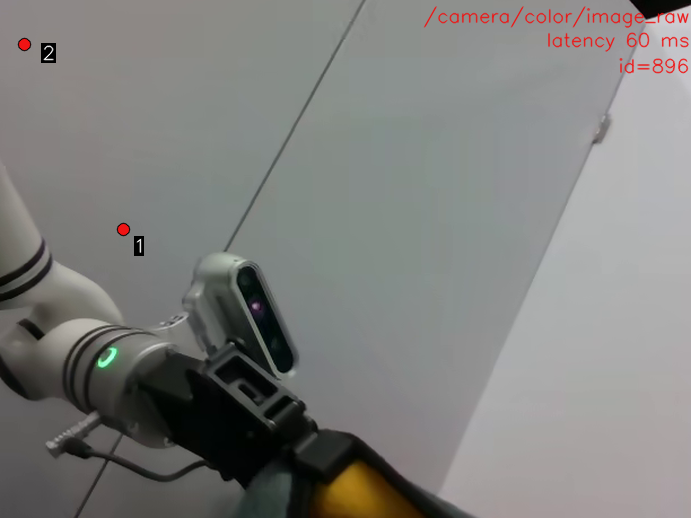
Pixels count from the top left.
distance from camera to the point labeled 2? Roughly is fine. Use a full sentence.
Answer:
The point labeled 2 sits 25 inches from the camera.
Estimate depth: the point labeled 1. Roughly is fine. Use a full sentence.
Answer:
From the viewpoint of this photo, the point labeled 1 is 27 inches away.
